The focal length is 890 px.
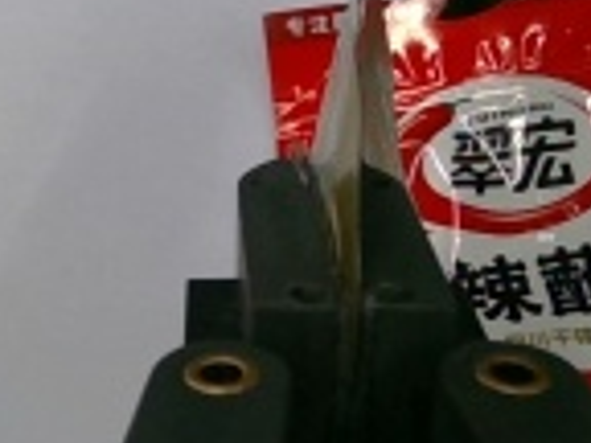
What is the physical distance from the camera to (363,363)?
0.083 meters

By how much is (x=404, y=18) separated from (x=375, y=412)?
281mm

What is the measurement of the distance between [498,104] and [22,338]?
186mm

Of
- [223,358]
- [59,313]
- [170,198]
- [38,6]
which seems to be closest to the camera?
[223,358]

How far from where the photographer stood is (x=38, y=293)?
306 mm

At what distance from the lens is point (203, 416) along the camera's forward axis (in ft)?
0.225

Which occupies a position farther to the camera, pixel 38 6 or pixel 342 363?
pixel 38 6

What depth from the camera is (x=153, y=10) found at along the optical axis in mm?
375

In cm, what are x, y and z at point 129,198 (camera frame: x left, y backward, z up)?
(6.2, -32.5, 0.8)

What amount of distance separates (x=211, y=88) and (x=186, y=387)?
28.6 centimetres

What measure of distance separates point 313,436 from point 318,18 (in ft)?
0.920

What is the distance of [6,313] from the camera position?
303 mm

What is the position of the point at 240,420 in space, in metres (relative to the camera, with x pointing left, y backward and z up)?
(0.004, -0.068, -0.015)

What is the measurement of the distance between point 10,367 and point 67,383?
0.86 inches

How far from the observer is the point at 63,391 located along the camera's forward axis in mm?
287

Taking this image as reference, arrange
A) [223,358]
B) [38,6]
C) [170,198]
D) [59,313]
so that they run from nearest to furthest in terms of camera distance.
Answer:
[223,358], [59,313], [170,198], [38,6]

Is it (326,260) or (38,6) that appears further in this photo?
(38,6)

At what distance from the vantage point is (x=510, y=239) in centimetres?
29.8

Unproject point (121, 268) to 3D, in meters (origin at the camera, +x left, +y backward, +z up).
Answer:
(0.062, -0.309, -0.016)

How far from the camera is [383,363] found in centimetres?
8.3

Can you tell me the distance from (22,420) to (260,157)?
12.4 centimetres

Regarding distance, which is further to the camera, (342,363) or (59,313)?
(59,313)

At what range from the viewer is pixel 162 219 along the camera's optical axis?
319 millimetres
